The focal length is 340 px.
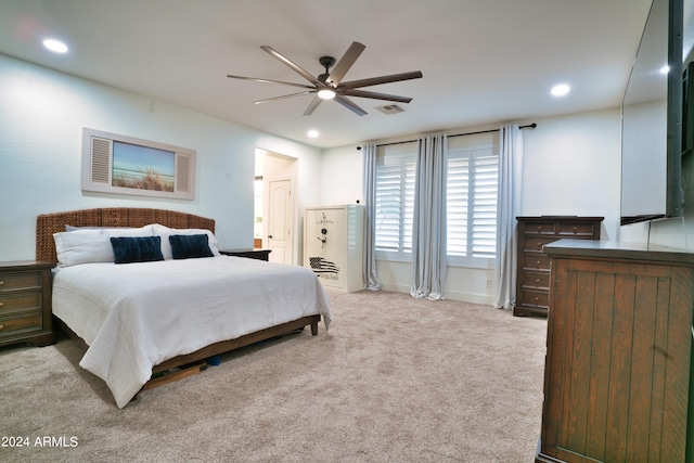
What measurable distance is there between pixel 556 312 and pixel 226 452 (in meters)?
1.66

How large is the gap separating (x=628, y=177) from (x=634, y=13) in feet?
3.72

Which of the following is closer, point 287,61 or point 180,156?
point 287,61

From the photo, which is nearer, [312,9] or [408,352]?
[312,9]

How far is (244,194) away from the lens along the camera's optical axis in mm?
5281

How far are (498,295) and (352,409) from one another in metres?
3.46

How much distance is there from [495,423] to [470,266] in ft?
11.2

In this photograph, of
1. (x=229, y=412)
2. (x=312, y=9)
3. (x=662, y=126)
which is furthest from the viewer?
(x=312, y=9)

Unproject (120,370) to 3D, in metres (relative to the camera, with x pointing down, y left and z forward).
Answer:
(0.82, 1.34, 2.01)

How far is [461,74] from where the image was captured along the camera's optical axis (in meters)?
3.38

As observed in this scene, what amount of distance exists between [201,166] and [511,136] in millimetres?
4363

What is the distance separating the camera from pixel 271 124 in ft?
16.9

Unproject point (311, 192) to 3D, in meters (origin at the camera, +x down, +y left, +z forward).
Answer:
(-0.76, 0.68, 6.59)

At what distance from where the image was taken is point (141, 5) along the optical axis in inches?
95.0

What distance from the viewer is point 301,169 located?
20.8 feet

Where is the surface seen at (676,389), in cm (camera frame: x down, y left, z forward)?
(58, -121, 125)

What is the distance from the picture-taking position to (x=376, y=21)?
2.54 m

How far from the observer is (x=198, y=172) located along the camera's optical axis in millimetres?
4715

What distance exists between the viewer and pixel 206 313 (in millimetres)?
2477

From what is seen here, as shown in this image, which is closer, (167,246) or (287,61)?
(287,61)

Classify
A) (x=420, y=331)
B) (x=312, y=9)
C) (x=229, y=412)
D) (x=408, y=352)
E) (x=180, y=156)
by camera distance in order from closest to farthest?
1. (x=229, y=412)
2. (x=312, y=9)
3. (x=408, y=352)
4. (x=420, y=331)
5. (x=180, y=156)

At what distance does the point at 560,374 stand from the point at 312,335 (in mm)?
2360

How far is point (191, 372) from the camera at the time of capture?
8.10ft
